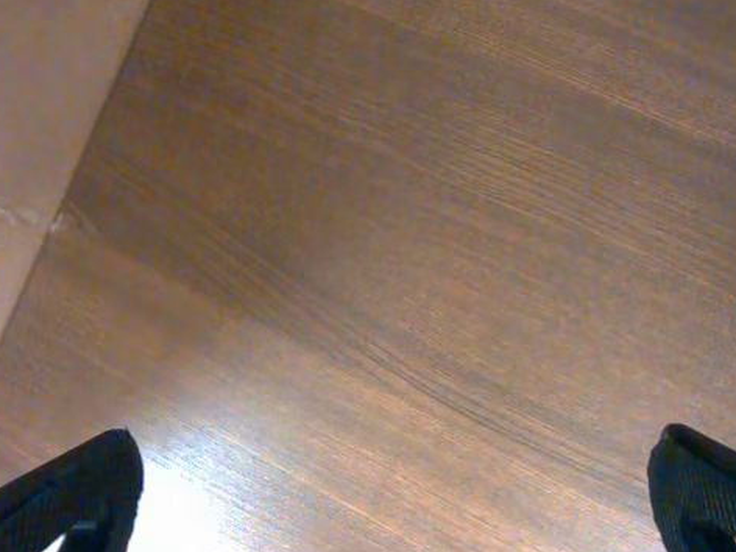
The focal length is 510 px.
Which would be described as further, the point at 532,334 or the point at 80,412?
the point at 80,412

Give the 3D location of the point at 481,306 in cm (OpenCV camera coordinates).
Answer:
(9.0, 2.4, 39.4)

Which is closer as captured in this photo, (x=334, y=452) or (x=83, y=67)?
(x=334, y=452)

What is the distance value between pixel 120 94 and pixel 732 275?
0.542 metres

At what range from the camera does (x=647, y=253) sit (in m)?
0.367

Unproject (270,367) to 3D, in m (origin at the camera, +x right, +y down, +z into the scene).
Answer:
(-0.081, 0.077, 0.432)

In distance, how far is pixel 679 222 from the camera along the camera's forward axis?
14.29 inches

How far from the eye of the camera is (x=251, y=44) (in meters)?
0.458

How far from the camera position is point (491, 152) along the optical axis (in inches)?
15.76

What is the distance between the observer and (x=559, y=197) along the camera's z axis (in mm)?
385

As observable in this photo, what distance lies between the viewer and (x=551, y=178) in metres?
0.388

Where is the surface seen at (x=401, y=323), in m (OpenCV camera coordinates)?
(0.028, 0.038, 0.408)

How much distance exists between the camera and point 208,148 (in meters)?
0.461

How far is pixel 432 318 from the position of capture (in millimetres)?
403

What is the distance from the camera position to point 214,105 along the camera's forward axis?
46.2 cm

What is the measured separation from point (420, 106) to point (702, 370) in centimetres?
29.8

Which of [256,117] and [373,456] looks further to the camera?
[256,117]

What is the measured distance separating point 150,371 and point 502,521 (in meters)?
0.322

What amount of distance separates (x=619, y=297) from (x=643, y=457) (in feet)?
0.394

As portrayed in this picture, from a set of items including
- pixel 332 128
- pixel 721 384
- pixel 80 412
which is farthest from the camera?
pixel 80 412

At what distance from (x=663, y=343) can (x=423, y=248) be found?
19.5 centimetres

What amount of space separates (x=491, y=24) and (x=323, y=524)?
431 mm

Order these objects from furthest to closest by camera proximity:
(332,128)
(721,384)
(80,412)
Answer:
(80,412)
(332,128)
(721,384)
